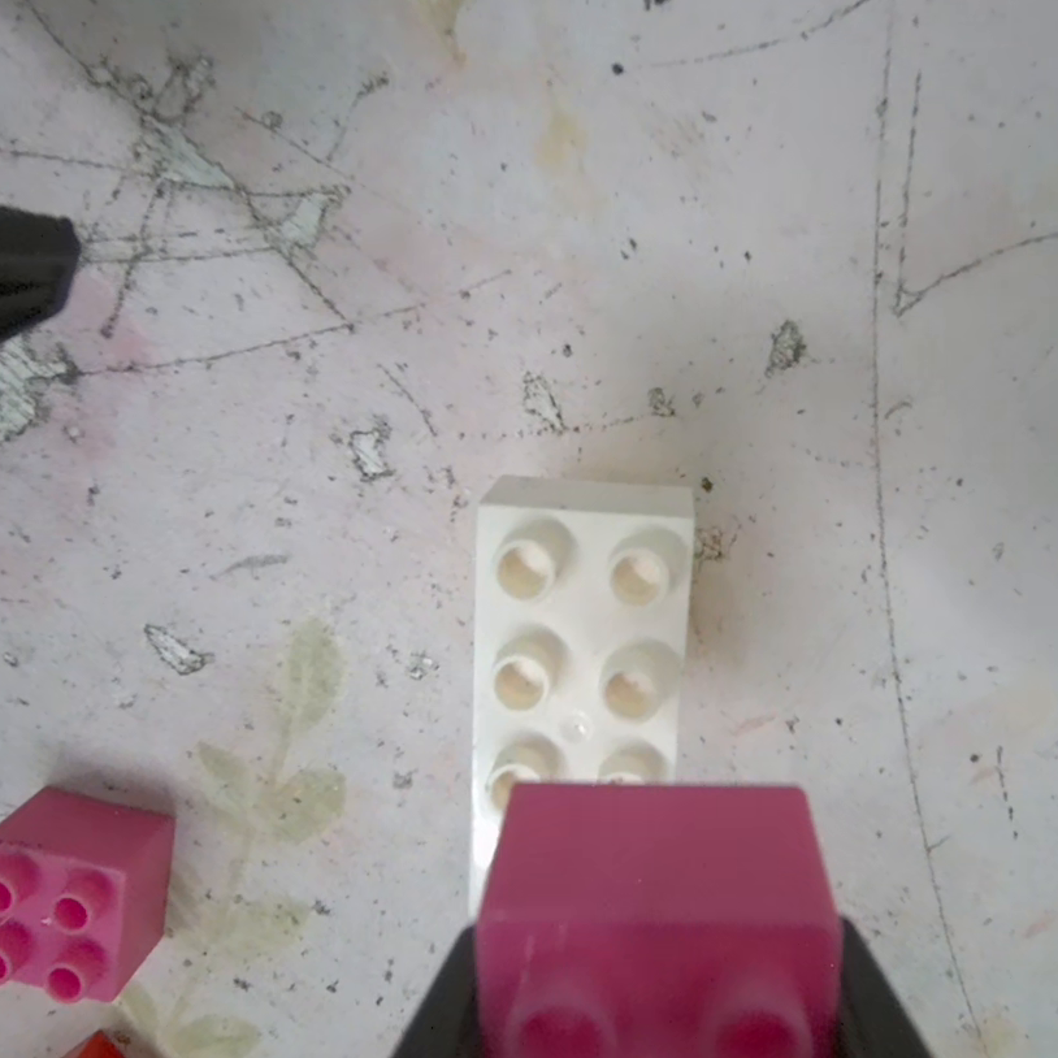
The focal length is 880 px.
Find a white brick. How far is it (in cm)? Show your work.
Location: (581, 634)
Edges: (472, 694), (678, 699)
Size in the image = √((678 - 472)² + (699 - 694)²) = 206 px
True size ≈ 3.0 cm
Depth = focal length · true size / size in the image = 880 · 3.0 / 206 = 12.8 cm
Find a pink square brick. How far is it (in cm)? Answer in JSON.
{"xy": [655, 994], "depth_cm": 7.6}
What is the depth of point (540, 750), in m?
0.131
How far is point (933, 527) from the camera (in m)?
0.183
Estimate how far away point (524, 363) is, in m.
0.179
